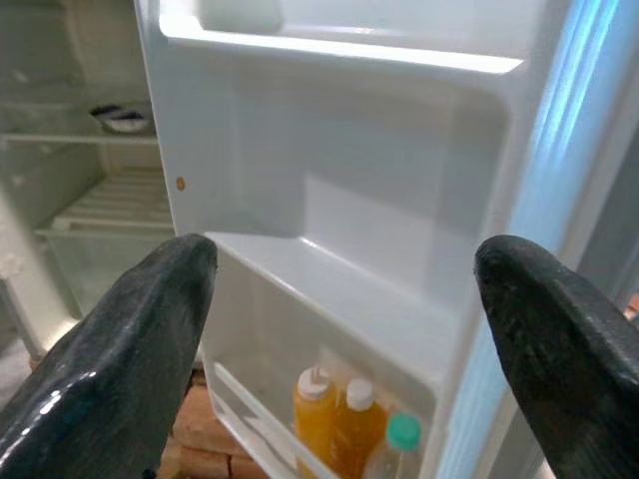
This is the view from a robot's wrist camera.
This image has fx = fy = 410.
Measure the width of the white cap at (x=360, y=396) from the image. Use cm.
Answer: Something like 3.1cm.
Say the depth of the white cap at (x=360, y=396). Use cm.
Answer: 43.8cm, roughly.
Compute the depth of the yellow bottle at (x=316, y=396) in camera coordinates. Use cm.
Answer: About 46.7cm from the camera.
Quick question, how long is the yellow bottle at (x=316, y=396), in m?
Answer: 0.094m.
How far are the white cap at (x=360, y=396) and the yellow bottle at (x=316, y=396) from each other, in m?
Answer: It comes to 0.058m.
